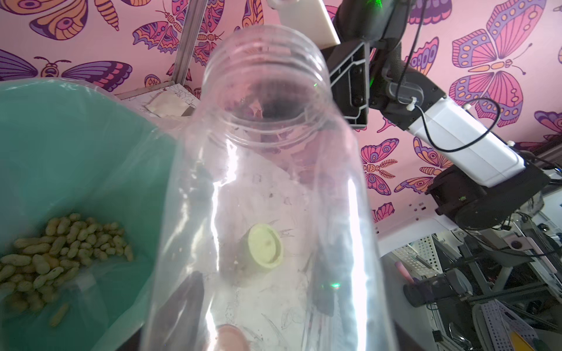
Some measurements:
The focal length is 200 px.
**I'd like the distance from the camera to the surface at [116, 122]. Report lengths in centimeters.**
22.7 centimeters

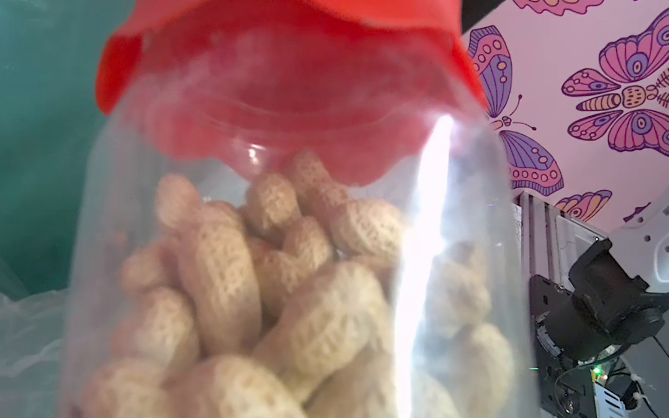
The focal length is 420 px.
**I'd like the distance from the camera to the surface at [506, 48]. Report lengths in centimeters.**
65.7 centimeters

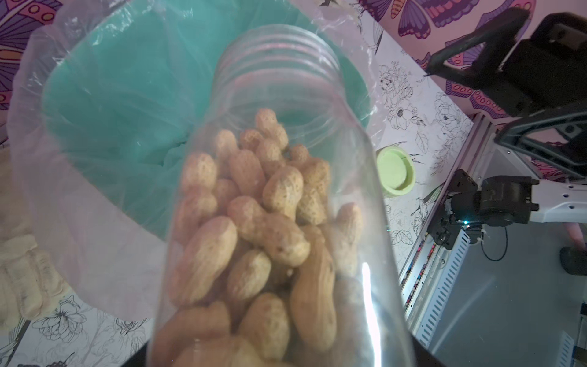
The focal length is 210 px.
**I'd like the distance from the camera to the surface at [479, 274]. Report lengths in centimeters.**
50.8 centimeters

